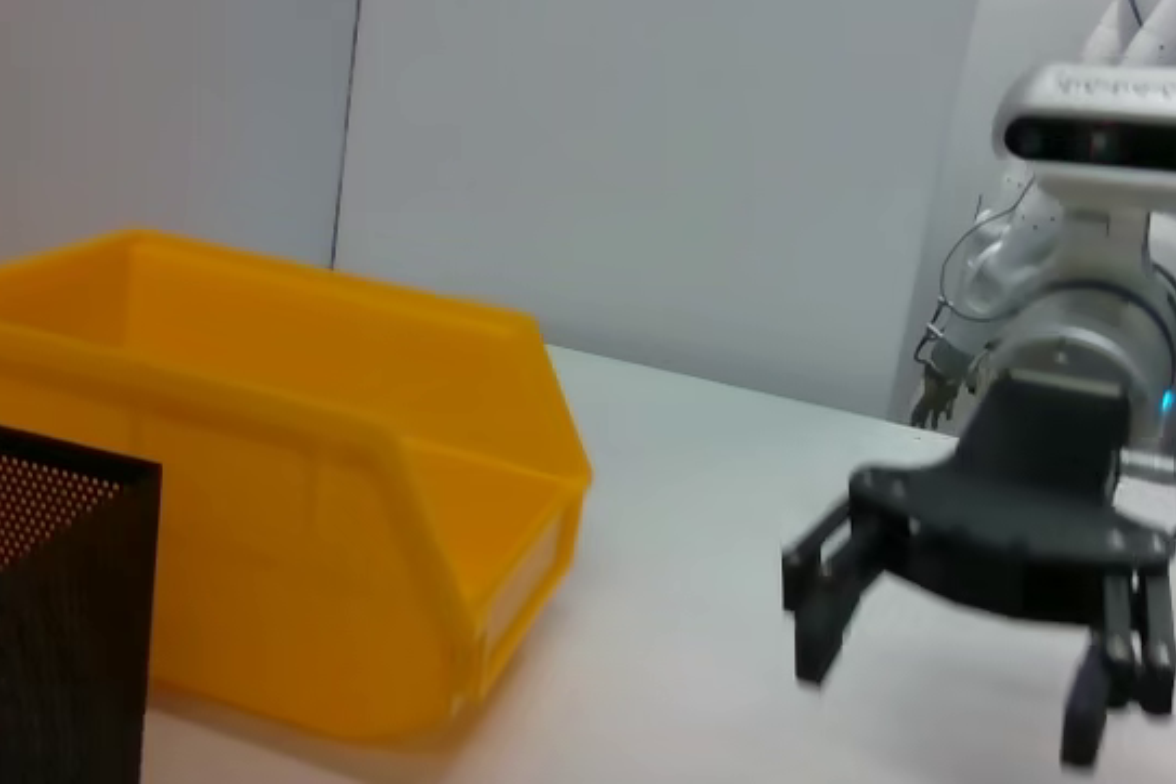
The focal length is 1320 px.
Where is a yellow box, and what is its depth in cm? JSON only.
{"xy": [380, 475], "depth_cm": 40.1}
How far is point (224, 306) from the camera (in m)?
0.55
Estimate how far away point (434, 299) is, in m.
0.53
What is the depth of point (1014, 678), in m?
0.55
